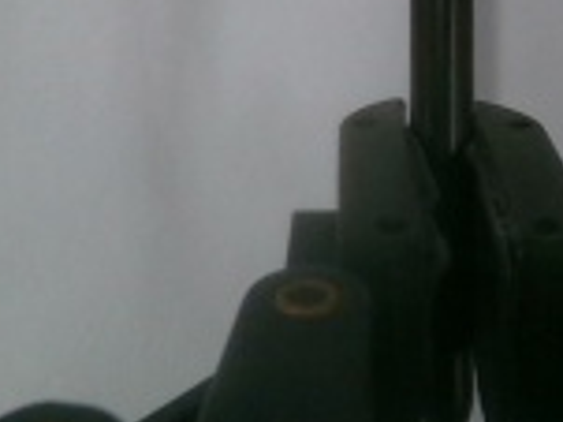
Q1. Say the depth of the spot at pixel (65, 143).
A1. ~5.9 in.

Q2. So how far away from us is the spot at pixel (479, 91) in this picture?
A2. ~5.8 in.

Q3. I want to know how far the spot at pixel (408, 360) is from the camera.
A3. ~3.0 in.

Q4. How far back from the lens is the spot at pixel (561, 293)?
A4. ~2.9 in.

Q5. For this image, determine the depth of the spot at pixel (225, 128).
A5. ~5.9 in.

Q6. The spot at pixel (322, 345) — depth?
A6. ~2.6 in.

